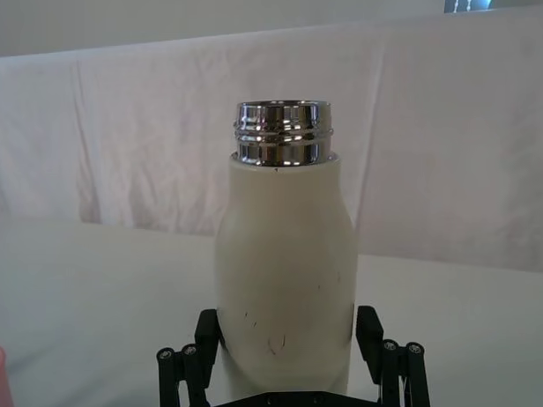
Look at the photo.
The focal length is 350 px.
Of the two, the point at (16, 18) and the point at (490, 131), which is closest to the camera? -> point at (490, 131)
Which would the camera see as farther away: the point at (505, 213) or the point at (47, 169)? -> point at (47, 169)
Work out how far the point at (338, 250) is from the camera's viewpoint. Report lengths in centimetres. Just the number. -> 14.3
dist the point at (338, 250) to the point at (490, 131)? Report lengths in centimetres. Just the number. -> 40.3
How far is the point at (459, 23) from the point at (505, 213)? Report lengths in centimetres. Just the number. -> 25.2
